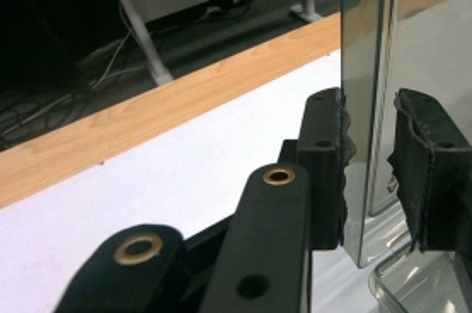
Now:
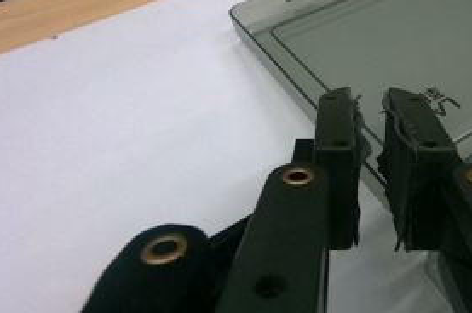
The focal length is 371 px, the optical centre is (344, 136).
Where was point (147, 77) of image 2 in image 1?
[176, 189]
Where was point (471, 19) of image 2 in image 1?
hidden
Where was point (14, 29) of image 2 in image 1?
[64, 155]
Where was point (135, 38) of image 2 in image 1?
[163, 158]
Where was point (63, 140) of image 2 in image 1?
hidden
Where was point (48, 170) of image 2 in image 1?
hidden
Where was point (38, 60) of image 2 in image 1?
[92, 182]
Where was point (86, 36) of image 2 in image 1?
[126, 160]
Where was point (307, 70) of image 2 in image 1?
hidden
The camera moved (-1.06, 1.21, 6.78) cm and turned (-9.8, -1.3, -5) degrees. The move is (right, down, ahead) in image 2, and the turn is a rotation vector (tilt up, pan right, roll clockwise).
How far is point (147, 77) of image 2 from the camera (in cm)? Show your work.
Same point in image 1: (176, 189)
Lens distortion: small
Corrected for the turn = (176, 189) rotated by (9.8, 1.3, 5) degrees = (186, 111)
Shift in x = 186 - 147 = 39 px
Pixels from centre = 186 - 344 = -158 px
Depth = (focal length * move right - pixels from centre * move ahead) / shift = (371 * (-1.06) - (-158) * 6.78) / 39 = (-393.26 - (-1071.24)) / 39 = 677.98 / 39 = 17.4 cm
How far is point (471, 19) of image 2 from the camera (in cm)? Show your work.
Same point in image 1: hidden, so can't triangulate
Depth ≈ 18.8 cm
